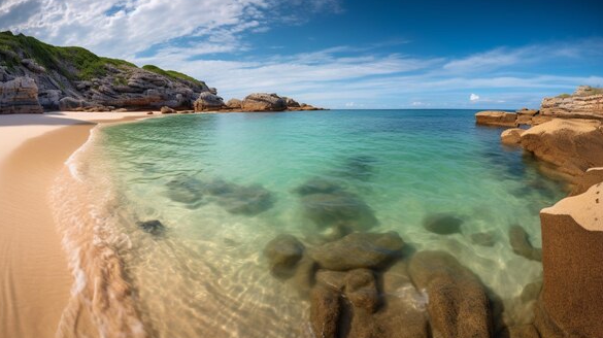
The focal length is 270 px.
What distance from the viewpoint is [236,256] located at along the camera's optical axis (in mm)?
4818

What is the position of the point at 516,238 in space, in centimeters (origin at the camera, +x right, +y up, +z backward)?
(431, -139, -551)

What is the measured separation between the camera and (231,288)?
4.05 metres

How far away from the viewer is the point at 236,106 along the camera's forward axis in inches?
2645

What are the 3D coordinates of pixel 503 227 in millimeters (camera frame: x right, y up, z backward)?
(4410, -1273, -6014)

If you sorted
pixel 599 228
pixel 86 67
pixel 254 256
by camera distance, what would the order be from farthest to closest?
1. pixel 86 67
2. pixel 254 256
3. pixel 599 228

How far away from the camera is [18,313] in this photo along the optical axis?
3030 mm

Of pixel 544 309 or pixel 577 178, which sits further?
pixel 577 178

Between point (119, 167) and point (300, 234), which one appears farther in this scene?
point (119, 167)

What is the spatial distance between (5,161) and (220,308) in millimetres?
10477

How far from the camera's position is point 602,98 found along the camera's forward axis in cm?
3442

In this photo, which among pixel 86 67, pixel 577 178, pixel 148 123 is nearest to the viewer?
pixel 577 178

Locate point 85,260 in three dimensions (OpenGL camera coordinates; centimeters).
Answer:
(-330, -139, -418)

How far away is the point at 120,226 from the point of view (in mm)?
5431

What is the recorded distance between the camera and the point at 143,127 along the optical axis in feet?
85.7

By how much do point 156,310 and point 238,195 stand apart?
4.22m

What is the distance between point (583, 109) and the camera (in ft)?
119

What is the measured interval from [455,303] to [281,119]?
41.3 m

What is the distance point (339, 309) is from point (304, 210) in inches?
129

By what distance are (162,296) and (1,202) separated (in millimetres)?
4816

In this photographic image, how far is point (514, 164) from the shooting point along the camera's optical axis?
1201 centimetres

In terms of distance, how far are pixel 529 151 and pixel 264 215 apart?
1471 centimetres

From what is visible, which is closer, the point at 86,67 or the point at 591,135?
the point at 591,135
